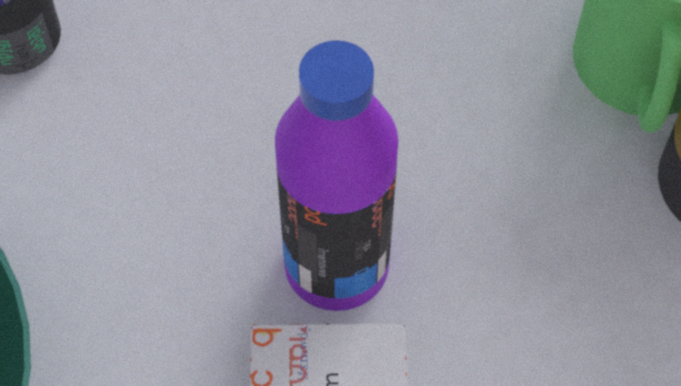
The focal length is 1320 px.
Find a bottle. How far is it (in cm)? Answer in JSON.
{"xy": [336, 180], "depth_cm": 55.1}
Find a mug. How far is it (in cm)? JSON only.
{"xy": [632, 56], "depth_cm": 67.6}
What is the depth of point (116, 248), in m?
0.676
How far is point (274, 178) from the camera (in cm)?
69.7
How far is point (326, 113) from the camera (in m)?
0.524
